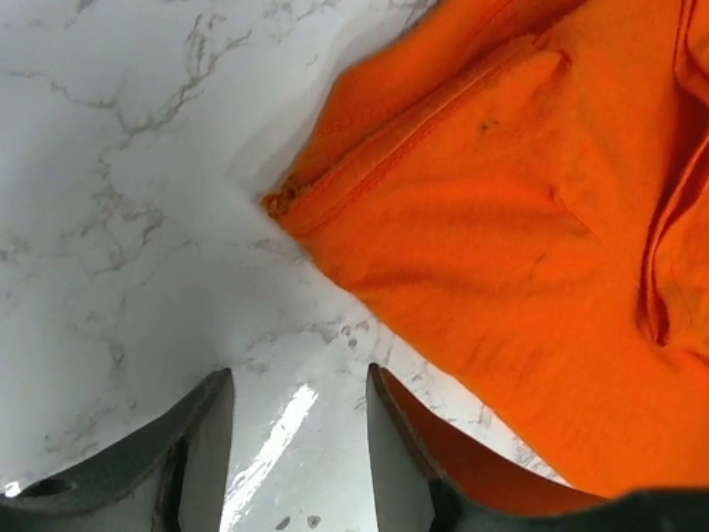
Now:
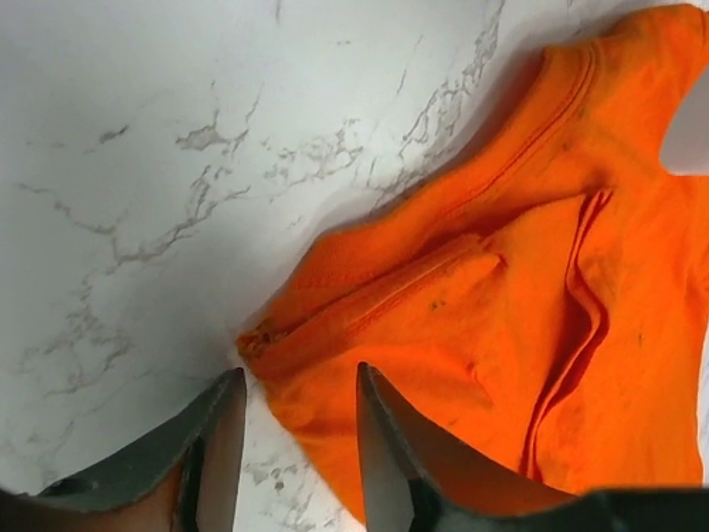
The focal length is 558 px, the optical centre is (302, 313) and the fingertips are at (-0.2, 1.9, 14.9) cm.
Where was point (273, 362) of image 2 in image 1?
[303, 217]
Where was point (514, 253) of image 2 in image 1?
[580, 45]
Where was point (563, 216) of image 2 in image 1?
out of view
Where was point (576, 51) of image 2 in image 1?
out of view
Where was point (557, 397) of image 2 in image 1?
[677, 213]
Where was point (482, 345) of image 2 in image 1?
[560, 164]
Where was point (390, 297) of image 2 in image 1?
[422, 125]
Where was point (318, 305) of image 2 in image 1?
[342, 150]
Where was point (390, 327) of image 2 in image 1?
[430, 159]
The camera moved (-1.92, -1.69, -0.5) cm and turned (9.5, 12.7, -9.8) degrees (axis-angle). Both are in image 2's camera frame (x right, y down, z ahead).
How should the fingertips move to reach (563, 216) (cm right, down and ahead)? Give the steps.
Match in image 1: out of view, so can't triangulate
Estimated depth ≈ 23.4 cm
Right of the camera ≈ 11.1 cm
Down from the camera ≈ -4.1 cm
From the fingertips = (right, down, depth) - fingertips = (11.1, -4.1, 23.4) - (-0.2, 1.9, 14.9) = (11.3, -6.0, 8.5) cm
Between the fingers? no
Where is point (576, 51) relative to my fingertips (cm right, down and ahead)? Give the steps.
Match in image 1: out of view, so can't triangulate
Estimated depth ≈ 20.8 cm
Right of the camera ≈ 10.4 cm
Down from the camera ≈ -9.9 cm
From the fingertips = (right, down, depth) - fingertips = (10.4, -9.9, 20.8) - (-0.2, 1.9, 14.9) = (10.6, -11.8, 5.9) cm
Between the fingers? no
